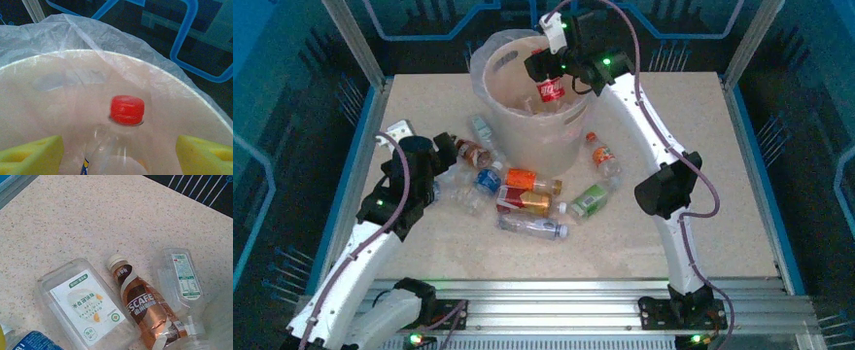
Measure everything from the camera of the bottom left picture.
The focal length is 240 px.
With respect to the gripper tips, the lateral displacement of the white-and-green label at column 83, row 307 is 0.046 m left.
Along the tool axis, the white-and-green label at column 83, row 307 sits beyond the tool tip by 0.166 m.
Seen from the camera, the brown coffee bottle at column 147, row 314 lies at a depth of 0.313 m.
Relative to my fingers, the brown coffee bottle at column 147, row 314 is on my right.
